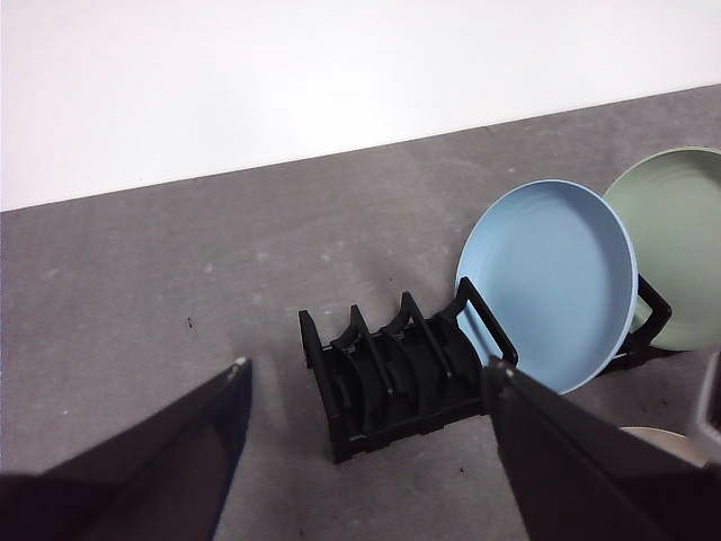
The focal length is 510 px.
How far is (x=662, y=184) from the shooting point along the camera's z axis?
54.1 centimetres

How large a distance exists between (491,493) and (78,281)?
20.69 inches

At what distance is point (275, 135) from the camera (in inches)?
30.73

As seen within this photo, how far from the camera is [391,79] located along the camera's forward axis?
78.2 centimetres

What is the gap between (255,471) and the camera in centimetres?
45.8

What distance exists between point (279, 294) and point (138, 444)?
1.740 feet

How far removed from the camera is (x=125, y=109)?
683 mm

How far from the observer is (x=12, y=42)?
0.59 metres

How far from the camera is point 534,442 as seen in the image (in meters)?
0.10

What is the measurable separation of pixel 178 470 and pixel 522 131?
2.913ft

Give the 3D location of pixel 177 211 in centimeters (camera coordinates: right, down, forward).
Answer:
(-27.0, -8.5, 72.3)

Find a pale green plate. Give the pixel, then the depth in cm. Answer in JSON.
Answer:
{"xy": [676, 237], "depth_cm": 52.9}

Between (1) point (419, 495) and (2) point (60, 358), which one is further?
(2) point (60, 358)

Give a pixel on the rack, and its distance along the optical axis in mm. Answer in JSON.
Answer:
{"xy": [383, 378], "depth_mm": 441}

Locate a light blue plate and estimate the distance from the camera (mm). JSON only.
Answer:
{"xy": [552, 283], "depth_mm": 491}

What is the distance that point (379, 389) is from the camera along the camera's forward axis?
48.9 cm

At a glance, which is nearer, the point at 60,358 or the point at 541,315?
the point at 541,315

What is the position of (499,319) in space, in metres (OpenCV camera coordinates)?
(0.134, 0.050, 0.527)

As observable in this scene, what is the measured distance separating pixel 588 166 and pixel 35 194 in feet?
2.67
